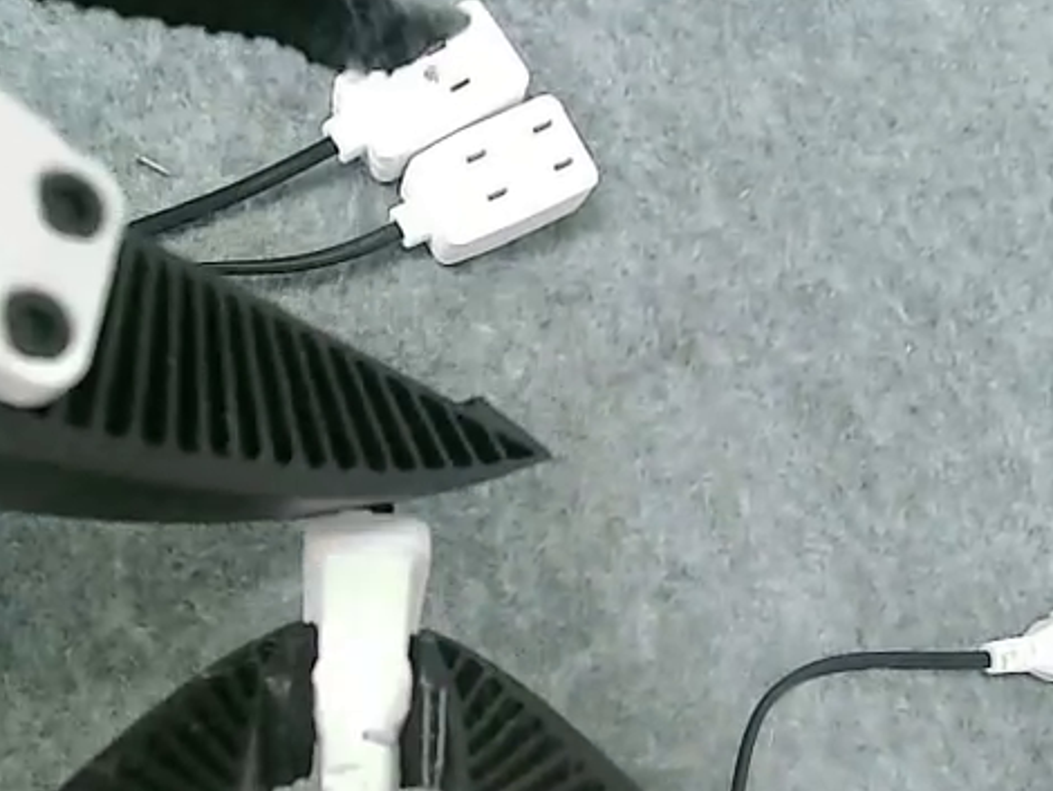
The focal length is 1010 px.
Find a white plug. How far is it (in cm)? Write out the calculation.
Position in the image: (388, 115)
Edges: (337, 146), (508, 39)
Size in the image = sqrt((508 - 337)^2 + (146 - 39)^2) = 202 px
True size ≈ 5.6 cm
Distance from the camera = focal length * true size / size in the image = 1010 * 5.6 / 202 = 28.0 cm
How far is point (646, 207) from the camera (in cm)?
30.8
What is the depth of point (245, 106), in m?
0.281
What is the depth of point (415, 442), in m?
0.108
